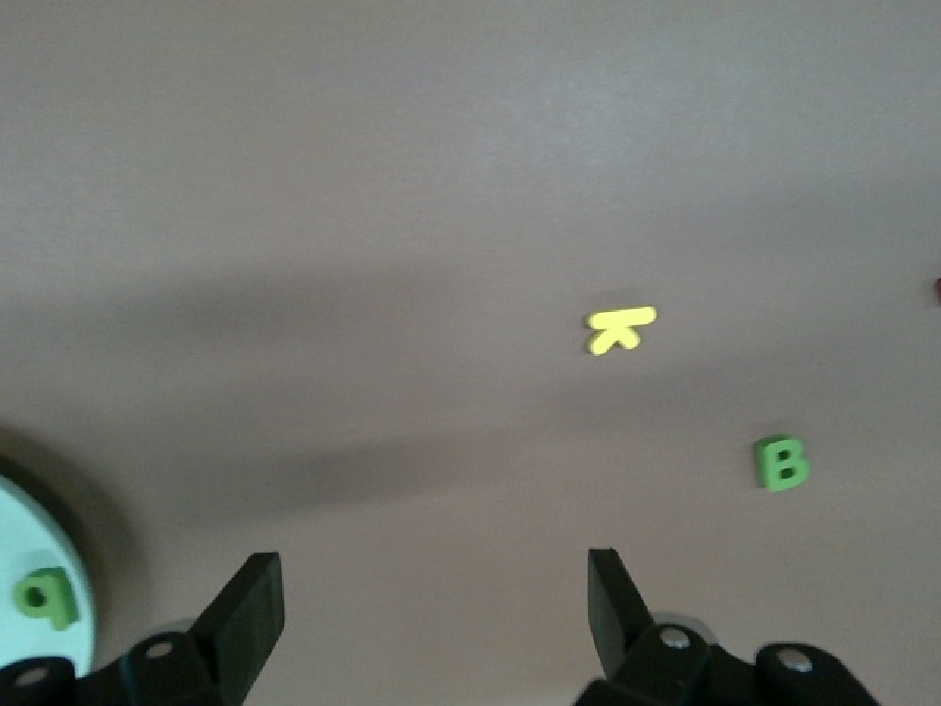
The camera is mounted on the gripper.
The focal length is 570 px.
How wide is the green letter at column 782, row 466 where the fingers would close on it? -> I'd put it at 0.025 metres.
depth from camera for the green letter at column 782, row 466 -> Looks like 0.319 metres.
